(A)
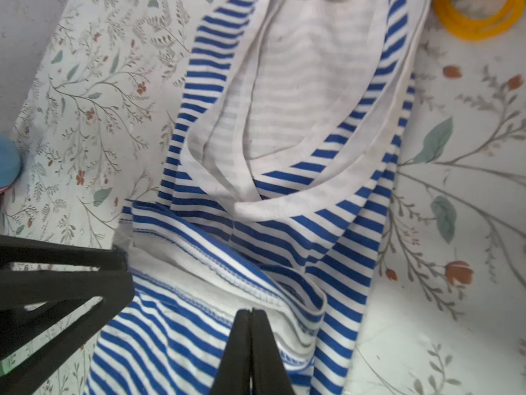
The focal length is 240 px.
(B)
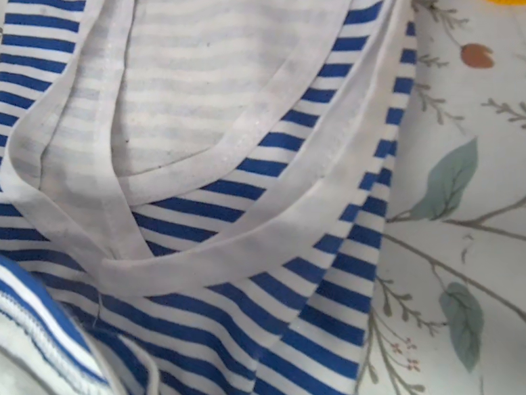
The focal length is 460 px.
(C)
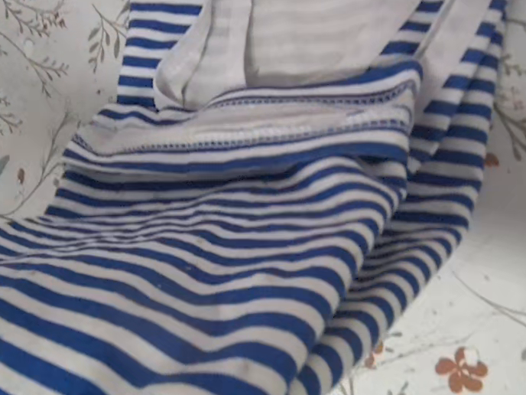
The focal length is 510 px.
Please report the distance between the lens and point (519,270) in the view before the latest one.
6.2 in
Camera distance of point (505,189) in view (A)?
4.9 in
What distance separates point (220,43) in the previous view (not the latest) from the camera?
7.0 in
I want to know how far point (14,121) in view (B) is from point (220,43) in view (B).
3.9 in
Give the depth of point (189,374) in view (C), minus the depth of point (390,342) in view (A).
-1.0 in
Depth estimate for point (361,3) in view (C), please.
9.0 in
